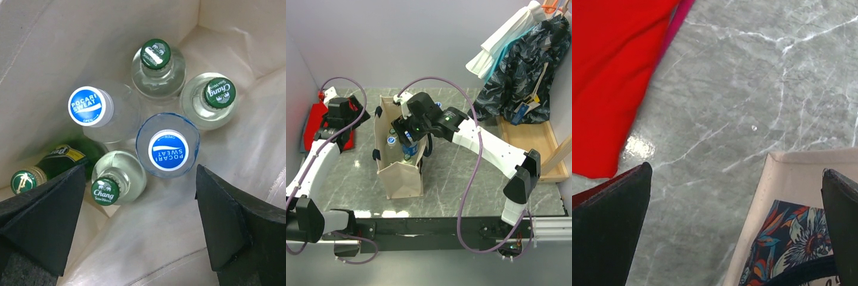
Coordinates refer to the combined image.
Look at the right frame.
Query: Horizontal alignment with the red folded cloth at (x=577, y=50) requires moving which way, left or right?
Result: left
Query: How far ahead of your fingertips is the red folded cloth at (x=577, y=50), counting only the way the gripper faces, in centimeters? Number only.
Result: 14.7
